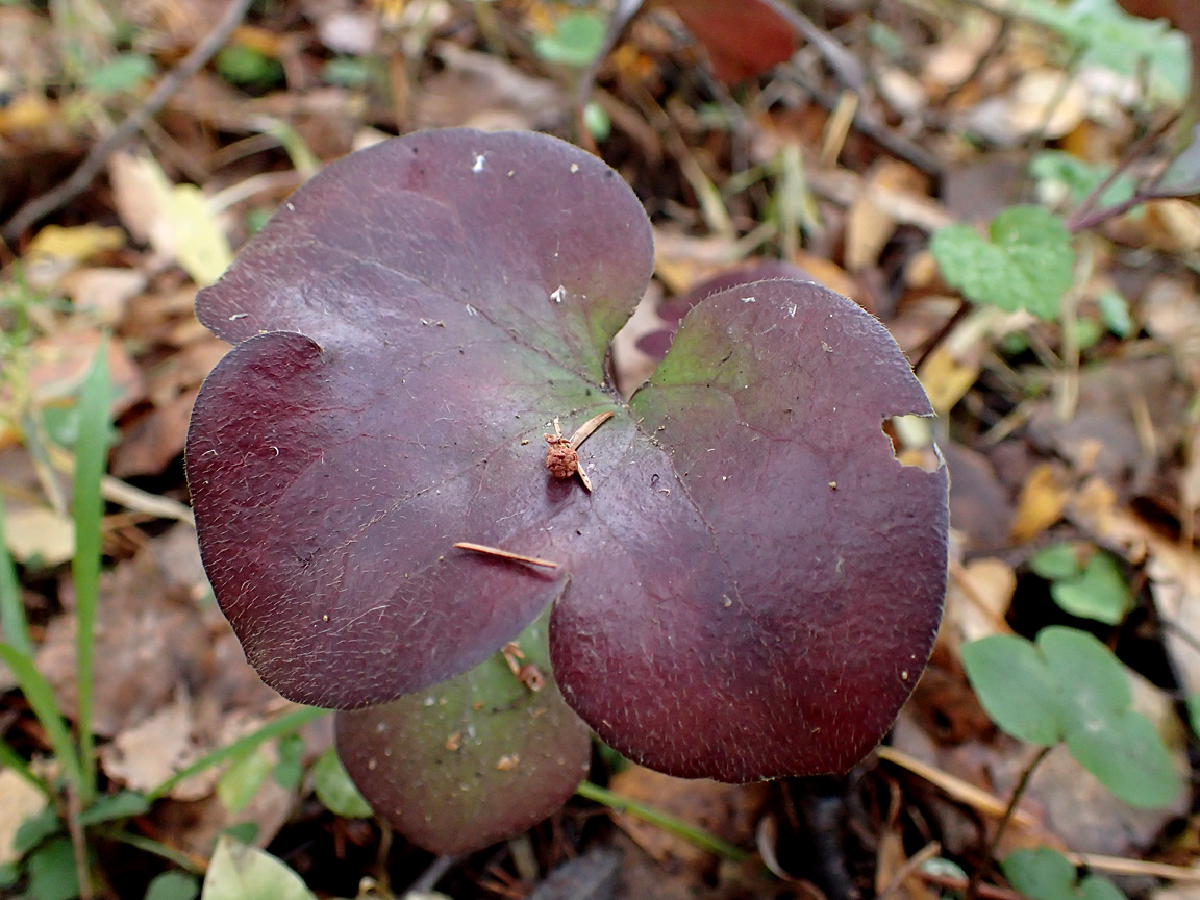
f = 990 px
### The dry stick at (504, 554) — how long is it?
Roughly 1 cm

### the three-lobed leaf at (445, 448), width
Roughly 8 cm

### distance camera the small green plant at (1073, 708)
Roughly 14 cm

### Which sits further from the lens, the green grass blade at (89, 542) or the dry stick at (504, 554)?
The green grass blade

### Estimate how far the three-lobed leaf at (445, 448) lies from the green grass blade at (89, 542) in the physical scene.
Roughly 7 cm

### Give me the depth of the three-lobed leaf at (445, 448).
Roughly 11 cm

